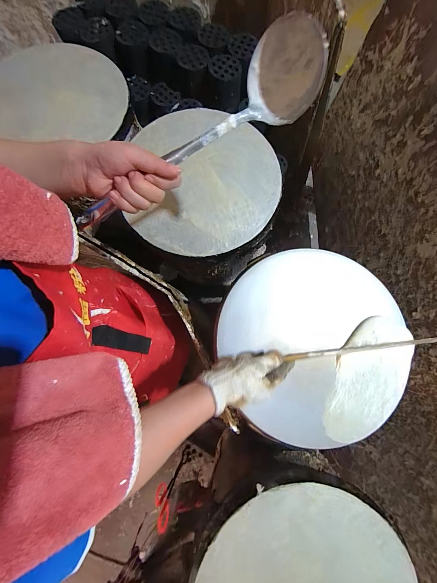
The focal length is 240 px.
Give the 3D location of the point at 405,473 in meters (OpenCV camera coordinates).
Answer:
(0.523, 0.501, 0.687)

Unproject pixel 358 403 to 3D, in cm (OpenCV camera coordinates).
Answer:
(26.9, 21.1, 46.8)

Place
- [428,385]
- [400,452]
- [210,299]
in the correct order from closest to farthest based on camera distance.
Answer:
[428,385]
[400,452]
[210,299]

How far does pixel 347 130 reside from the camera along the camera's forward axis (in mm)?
939

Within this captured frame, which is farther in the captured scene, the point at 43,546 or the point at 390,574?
the point at 390,574

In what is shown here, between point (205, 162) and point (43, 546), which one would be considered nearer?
point (43, 546)

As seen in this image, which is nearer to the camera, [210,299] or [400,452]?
[400,452]

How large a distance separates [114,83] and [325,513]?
1.055 meters

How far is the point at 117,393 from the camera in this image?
0.254 meters

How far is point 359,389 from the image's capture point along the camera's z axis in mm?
471

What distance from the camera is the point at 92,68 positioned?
0.620 meters

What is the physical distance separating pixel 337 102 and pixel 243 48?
1.890 ft

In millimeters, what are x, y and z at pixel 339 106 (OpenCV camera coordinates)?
(543, -829, 1010)

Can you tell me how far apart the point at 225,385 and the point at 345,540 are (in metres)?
0.373

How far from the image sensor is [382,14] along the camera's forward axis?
75.3cm

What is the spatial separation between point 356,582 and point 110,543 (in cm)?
136.0

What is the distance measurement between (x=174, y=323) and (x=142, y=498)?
3.548 feet

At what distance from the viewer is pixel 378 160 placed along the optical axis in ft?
2.526

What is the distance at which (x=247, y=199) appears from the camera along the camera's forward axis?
546 millimetres

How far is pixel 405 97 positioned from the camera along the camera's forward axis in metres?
0.662

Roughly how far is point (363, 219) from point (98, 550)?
192.2 cm

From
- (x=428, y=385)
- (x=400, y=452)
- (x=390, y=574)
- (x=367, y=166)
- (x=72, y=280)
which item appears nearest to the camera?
(x=72, y=280)

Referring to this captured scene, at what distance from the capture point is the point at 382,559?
437mm
